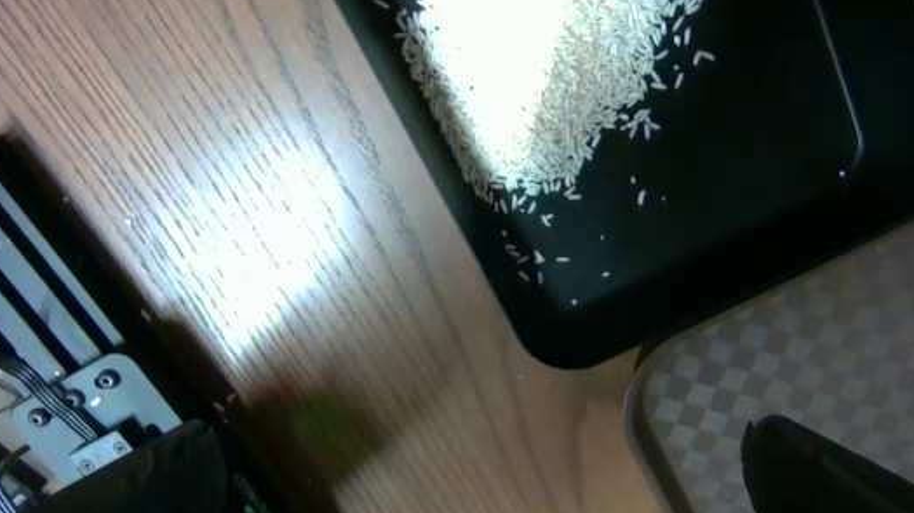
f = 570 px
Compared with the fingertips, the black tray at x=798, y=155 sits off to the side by 14.3 cm right.
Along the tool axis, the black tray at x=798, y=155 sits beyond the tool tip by 17.5 cm.
